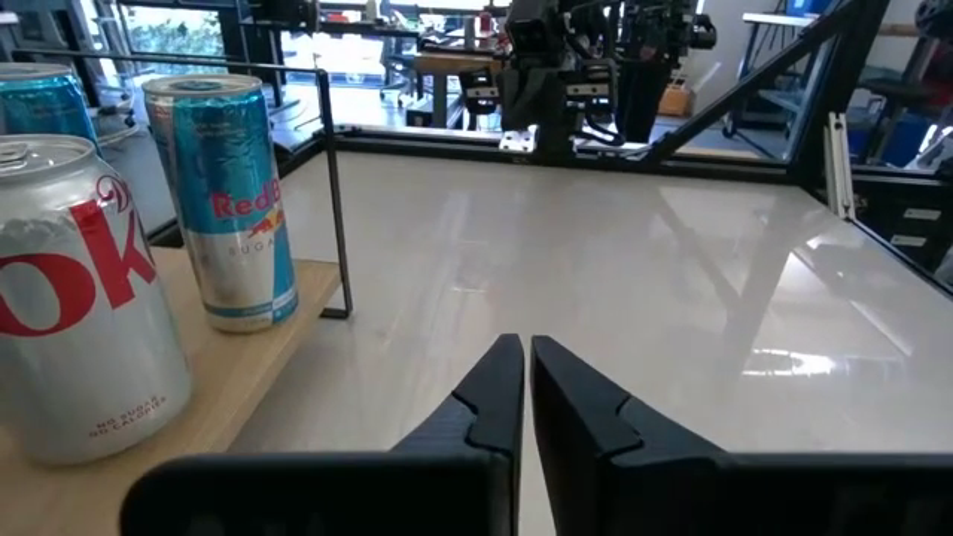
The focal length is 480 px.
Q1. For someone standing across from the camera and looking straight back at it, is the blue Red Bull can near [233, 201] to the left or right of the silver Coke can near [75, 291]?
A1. Left.

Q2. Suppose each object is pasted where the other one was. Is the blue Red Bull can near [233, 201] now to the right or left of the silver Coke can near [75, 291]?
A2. Left.

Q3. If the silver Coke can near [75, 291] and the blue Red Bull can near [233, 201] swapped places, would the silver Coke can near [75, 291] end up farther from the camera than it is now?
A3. Yes.

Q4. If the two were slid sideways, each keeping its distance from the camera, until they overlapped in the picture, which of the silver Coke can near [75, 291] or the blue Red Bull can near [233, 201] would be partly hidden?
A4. The blue Red Bull can.

